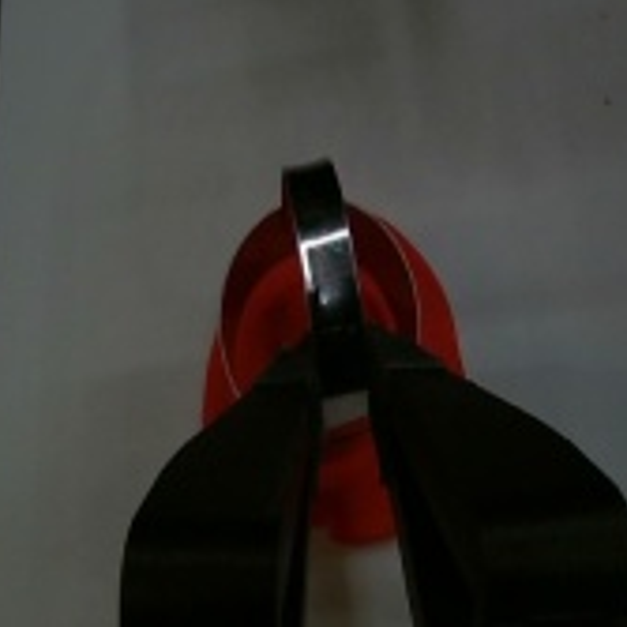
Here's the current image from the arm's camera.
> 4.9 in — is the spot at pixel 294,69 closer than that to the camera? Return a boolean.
False
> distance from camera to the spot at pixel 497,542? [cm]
7.2 cm or so.
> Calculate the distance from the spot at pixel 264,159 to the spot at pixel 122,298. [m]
Estimated: 0.068 m.
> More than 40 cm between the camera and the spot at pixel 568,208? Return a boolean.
False
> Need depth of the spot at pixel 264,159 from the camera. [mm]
229 mm.
